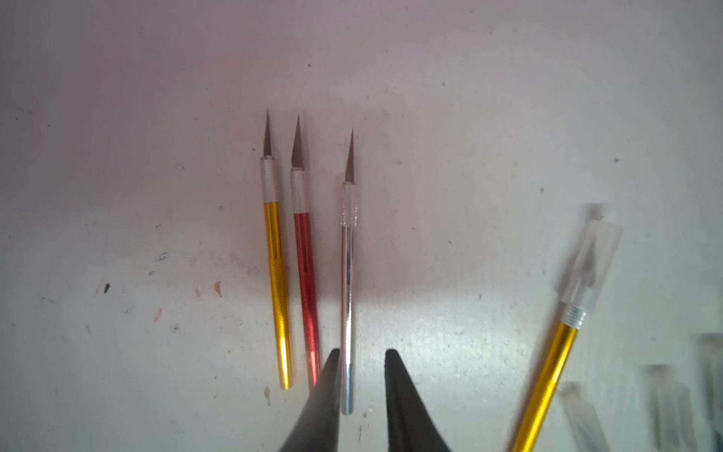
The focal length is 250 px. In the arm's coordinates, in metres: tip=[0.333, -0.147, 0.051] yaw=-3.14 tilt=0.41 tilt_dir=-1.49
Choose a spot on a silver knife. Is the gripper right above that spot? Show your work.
Silver knife: at (347, 297)
Spot straight below the gripper: (365, 318)
Offset right in the image ≈ -0.010 m
Offset up in the image ≈ 0.011 m
Image right, in the arm's axes = (cos(yaw), sin(yaw)) = (cos(-3.14), sin(-3.14)) = (-1.000, -0.002)
Image up, in the arm's axes = (-sin(yaw), cos(yaw)) = (0.002, -1.000)
Move = offset right * image right + offset up * image up = -0.010 * (-1.000, -0.002) + 0.011 * (0.002, -1.000) = (0.010, -0.011) m
Target = tip + move = (0.333, -0.147) + (0.010, -0.011) = (0.343, -0.158) m
Distance to move = sqrt(0.010^2 + (-0.011)^2) = 0.015 m
Lined up (within 0.02 m)? 0.015 < 0.02, so yes
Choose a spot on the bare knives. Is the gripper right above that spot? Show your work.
Bare knives: at (306, 281)
Spot straight below the gripper: (365, 318)
Offset right in the image ≈ -0.030 m
Offset up in the image ≈ 0.019 m
Image right, in the arm's axes = (cos(yaw), sin(yaw)) = (cos(-3.14), sin(-3.14)) = (-1.000, -0.002)
Image up, in the arm's axes = (-sin(yaw), cos(yaw)) = (0.002, -1.000)
Move = offset right * image right + offset up * image up = -0.030 * (-1.000, -0.002) + 0.019 * (0.002, -1.000) = (0.030, -0.019) m
Target = tip + move = (0.333, -0.147) + (0.030, -0.019) = (0.363, -0.166) m
Distance to move = sqrt(0.030^2 + (-0.019)^2) = 0.036 m
Lined up (within 0.02 m)? 0.036 >= 0.02, so no
